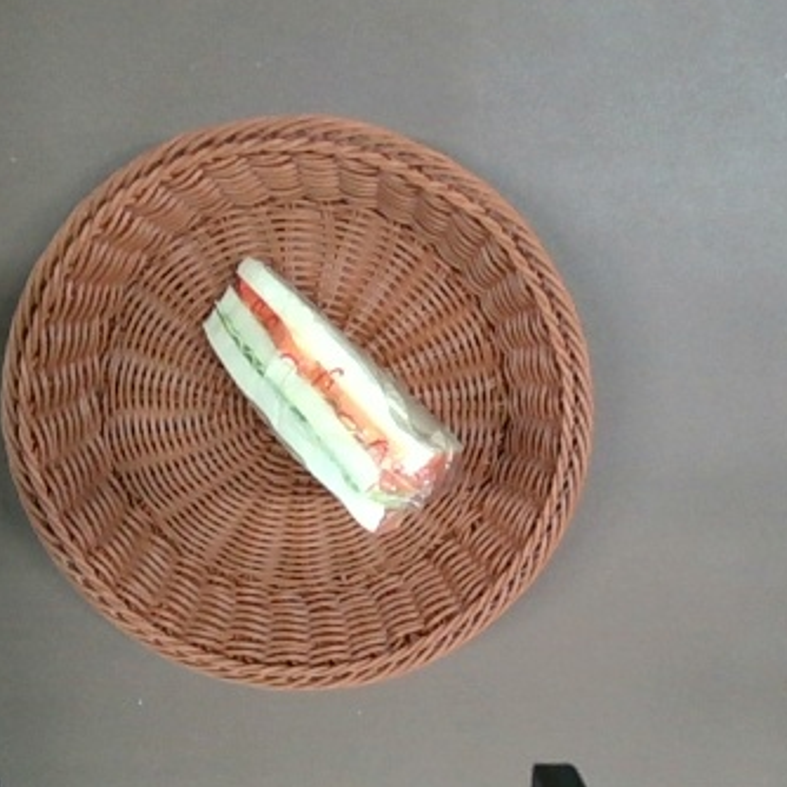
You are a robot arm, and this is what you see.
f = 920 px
Centring the basket near (128, 477) horizontally in the photo means moving it to the right.
Carrying the basket near (128, 477) to the sandwich means a horizontal move to the right in the frame.
